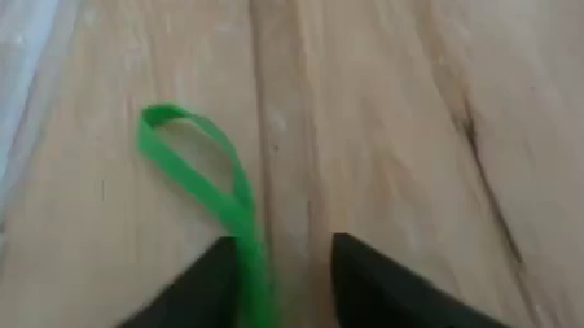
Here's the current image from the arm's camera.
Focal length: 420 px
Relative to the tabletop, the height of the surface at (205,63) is 0.0 cm.
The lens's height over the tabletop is 9.9 cm.
